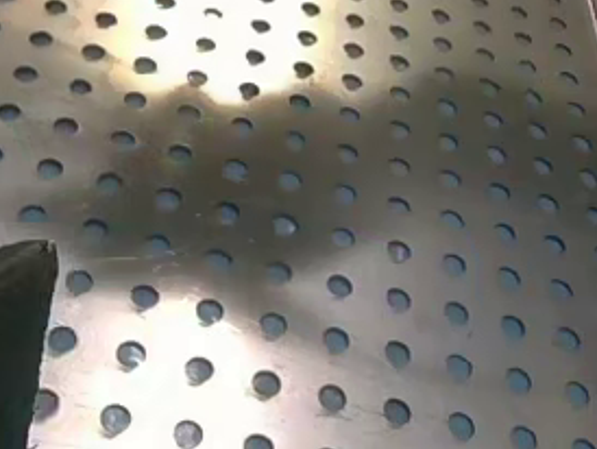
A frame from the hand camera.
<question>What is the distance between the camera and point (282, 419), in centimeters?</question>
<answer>18.7 cm</answer>
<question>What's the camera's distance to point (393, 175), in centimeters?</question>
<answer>24.0 cm</answer>
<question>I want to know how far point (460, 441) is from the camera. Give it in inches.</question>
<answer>7.7 in</answer>
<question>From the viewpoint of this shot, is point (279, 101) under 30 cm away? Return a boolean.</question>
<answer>true</answer>
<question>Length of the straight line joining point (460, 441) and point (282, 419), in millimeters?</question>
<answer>41 mm</answer>
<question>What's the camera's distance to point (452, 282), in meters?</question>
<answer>0.222 m</answer>
